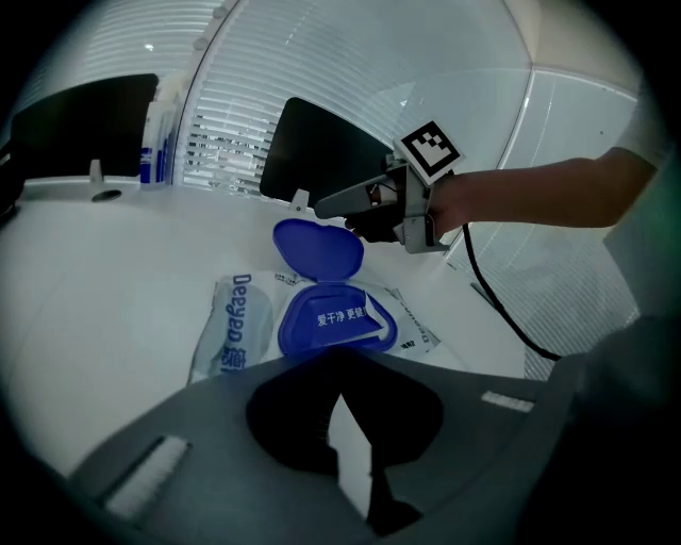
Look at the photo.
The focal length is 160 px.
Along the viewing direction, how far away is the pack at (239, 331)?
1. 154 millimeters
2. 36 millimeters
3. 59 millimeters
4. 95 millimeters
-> 4.
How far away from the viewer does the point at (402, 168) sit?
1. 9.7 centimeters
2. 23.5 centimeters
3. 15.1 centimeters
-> 3.
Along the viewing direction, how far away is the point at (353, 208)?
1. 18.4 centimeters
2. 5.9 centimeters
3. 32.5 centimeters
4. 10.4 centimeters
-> 1.
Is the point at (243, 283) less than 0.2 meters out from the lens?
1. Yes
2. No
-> 1.
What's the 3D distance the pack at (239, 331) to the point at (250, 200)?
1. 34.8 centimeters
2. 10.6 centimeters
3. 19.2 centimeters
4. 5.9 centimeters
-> 1.
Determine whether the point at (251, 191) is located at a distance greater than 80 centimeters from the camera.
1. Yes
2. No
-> 2.
